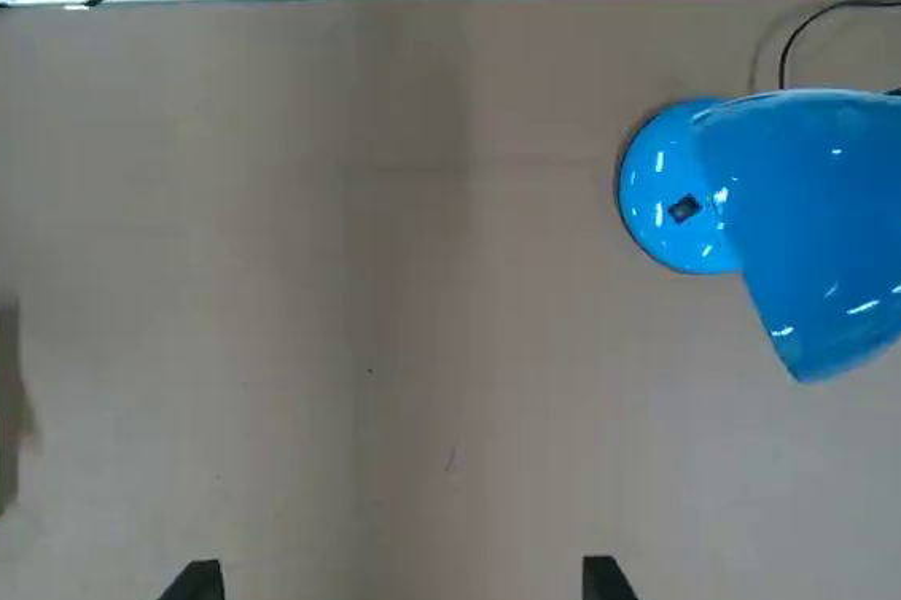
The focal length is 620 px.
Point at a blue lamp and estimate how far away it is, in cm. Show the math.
Position in the image: (807, 191)
Endpoints: (781, 92), (797, 378)
Size in the image = √((797 − 781)² + (378 − 92)²) = 286 px
Real size ≈ 9.4 cm
Distance from the camera = focal length × real size / size in the image = 620 × 9.4 / 286 = 20.4 cm
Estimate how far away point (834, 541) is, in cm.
51.1
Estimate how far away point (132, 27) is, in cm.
49.5
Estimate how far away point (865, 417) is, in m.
0.506
